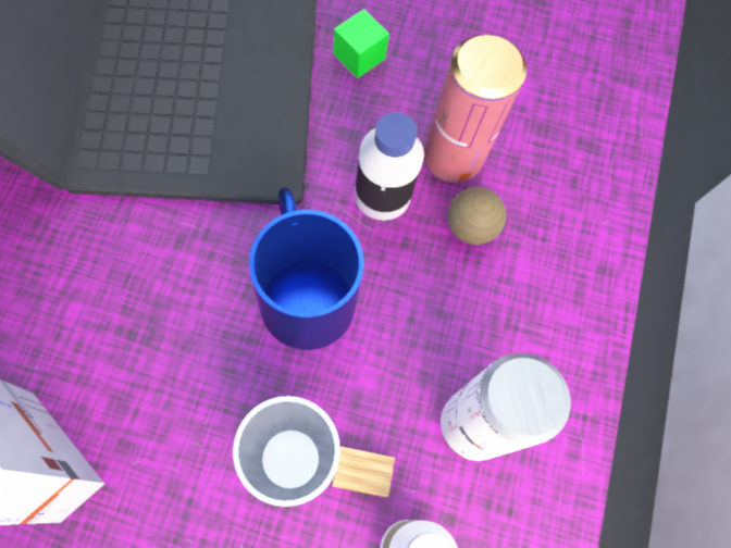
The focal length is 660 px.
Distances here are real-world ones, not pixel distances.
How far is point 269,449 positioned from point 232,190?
214 mm

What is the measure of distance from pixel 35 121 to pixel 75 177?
5.4cm

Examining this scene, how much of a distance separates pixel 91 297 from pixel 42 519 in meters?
0.173

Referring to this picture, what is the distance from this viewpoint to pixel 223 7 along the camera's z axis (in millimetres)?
613

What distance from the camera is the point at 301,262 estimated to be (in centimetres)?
54.3

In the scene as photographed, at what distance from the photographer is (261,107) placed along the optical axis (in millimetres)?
581

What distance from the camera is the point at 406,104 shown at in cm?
60.6

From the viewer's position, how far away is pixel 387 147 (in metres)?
0.474

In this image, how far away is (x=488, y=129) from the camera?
50.1cm

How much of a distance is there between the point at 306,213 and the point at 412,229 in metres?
0.134

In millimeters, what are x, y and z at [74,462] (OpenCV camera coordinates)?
(-201, 130, 447)

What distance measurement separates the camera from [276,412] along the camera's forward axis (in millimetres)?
447

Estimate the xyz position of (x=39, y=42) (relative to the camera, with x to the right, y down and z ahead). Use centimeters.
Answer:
(-26.7, -19.0, 53.0)

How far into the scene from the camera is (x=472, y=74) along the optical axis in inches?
18.12

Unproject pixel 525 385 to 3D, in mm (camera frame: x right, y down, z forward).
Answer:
(93, 65, 389)

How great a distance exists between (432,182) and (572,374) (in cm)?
19.7

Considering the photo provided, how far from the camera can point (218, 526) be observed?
474 mm
